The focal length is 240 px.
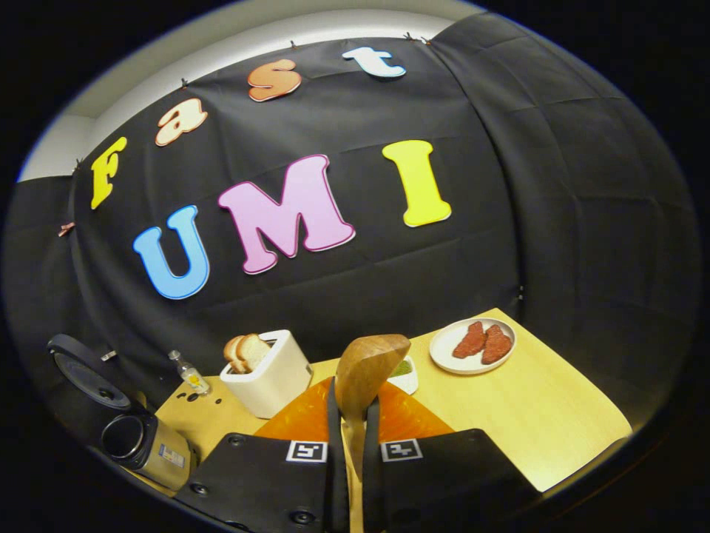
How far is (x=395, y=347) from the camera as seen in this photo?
0.097m

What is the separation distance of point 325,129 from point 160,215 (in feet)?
2.097

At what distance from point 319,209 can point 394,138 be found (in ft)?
1.136

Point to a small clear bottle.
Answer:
(189, 376)

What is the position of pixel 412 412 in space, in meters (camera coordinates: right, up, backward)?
(0.027, -0.077, -0.088)

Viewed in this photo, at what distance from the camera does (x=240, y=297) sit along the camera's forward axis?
2.183 feet

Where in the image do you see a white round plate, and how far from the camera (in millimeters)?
[472, 347], 441 millimeters

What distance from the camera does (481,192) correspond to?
2.193 feet

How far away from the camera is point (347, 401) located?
97 mm

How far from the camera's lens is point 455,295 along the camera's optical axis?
0.714 meters

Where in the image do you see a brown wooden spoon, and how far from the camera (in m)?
[367, 374], 0.097 m

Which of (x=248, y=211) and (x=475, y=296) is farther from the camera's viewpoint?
(x=475, y=296)

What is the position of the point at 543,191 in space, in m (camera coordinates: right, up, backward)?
(0.618, 0.283, -0.549)

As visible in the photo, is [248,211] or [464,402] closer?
[464,402]

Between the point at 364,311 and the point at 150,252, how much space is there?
31.27 inches

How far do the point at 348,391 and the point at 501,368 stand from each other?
424 millimetres

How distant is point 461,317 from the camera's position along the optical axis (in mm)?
730

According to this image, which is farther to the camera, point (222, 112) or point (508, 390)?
point (222, 112)

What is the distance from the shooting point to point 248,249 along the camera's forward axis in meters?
0.645

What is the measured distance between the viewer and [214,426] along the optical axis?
37.5 centimetres
